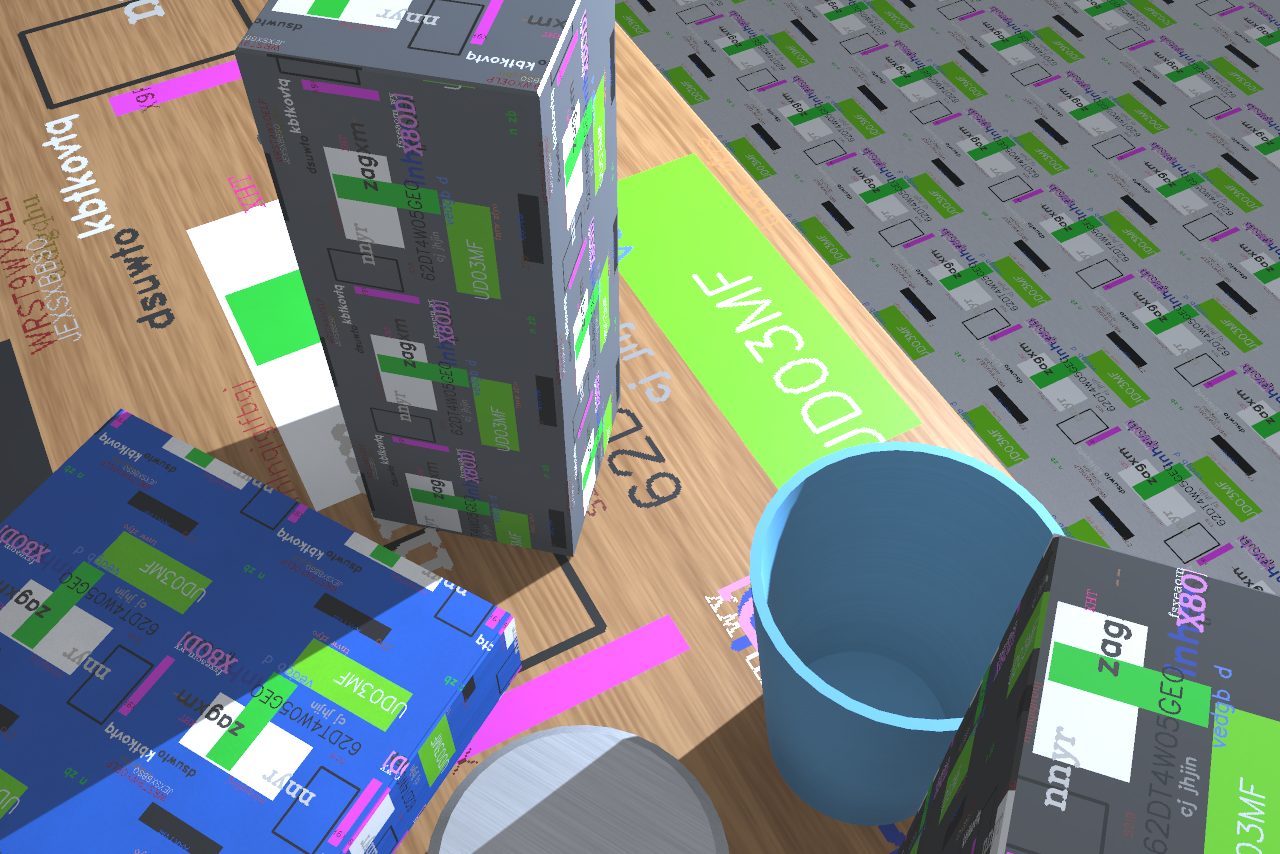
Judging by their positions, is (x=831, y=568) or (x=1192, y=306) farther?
(x=1192, y=306)

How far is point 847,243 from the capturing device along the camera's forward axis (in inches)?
69.73

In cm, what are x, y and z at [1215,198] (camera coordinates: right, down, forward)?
(82.6, -32.8, 182.8)

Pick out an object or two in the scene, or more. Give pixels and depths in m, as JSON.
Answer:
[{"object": "cup", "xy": [884, 616], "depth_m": 0.408}]

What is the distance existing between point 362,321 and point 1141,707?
0.251 m

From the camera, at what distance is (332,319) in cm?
37.2

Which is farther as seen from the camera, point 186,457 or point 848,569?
point 186,457

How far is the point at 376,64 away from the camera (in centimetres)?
29.5

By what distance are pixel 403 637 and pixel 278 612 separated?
0.134ft

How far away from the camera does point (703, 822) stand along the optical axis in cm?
35.7

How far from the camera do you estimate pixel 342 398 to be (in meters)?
0.403

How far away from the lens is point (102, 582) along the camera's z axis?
15.84 inches

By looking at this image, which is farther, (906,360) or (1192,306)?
(1192,306)

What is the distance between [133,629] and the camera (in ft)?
1.287

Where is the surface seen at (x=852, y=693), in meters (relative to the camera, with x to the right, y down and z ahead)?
(0.069, 0.087, 0.414)

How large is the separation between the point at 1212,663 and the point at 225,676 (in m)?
0.289

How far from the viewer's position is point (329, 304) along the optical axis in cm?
36.7

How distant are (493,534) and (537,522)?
0.022 meters
